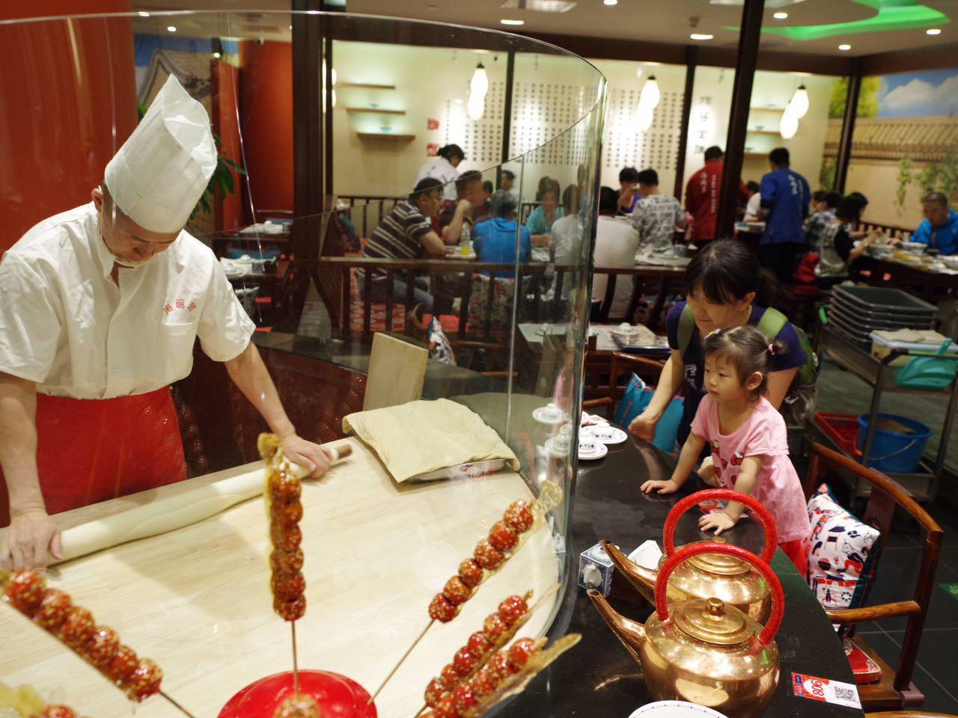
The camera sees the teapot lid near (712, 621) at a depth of 1.84m.
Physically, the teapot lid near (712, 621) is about 0.14m in length.
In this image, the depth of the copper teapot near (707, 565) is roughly 2.04m.
